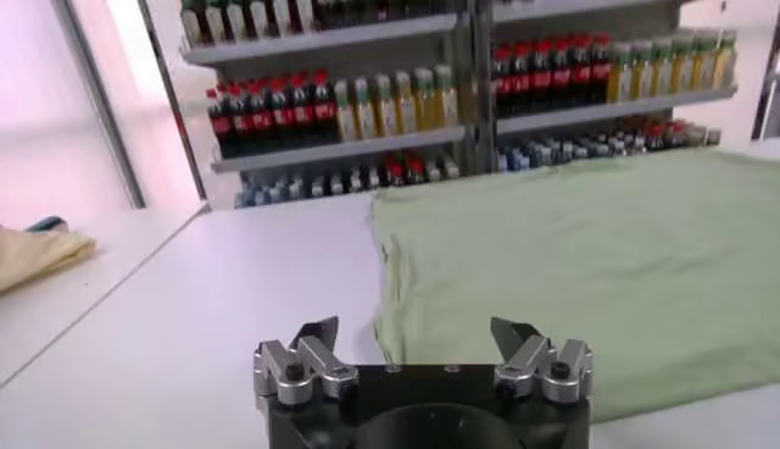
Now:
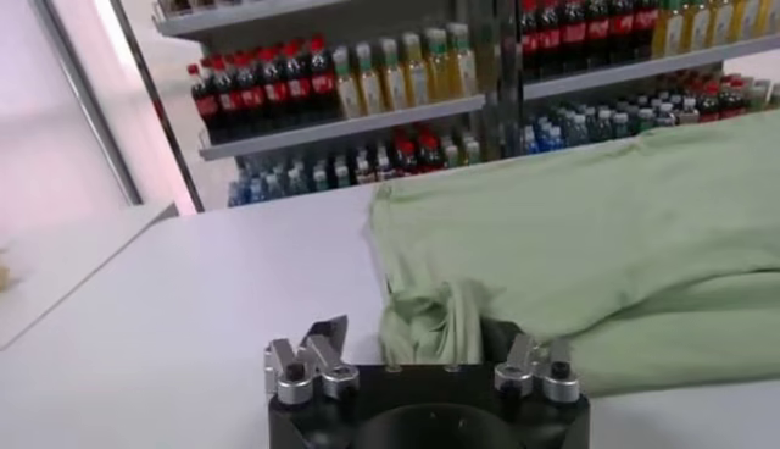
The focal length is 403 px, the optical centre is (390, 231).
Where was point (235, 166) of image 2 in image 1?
[239, 180]
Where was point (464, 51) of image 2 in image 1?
[448, 89]
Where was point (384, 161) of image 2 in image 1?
[375, 181]
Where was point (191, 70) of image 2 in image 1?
[210, 93]
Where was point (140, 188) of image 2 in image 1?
[145, 195]
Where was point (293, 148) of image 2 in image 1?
[293, 166]
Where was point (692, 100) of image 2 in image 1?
[642, 140]
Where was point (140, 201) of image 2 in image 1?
[144, 206]
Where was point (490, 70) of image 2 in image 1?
[469, 106]
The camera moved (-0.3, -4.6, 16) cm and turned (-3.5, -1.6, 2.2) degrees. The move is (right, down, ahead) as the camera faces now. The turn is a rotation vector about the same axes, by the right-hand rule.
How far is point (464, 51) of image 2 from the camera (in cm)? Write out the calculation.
In image 1: (448, 89)
Lens distortion: small
With the camera's turn undone = (448, 89) rotated by (3.5, 1.6, -2.2) degrees = (455, 58)
Shift in x = 455 - 464 = -9 px, too small to triangulate
Depth by eye: about 118.7 cm
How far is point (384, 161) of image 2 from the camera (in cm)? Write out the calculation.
In image 1: (375, 181)
Lens distortion: small
With the camera's turn undone = (375, 181) rotated by (3.5, 1.6, -2.2) degrees = (384, 156)
Shift in y = 156 - 161 = -5 px, too small to triangulate
Depth by eye: about 131.5 cm
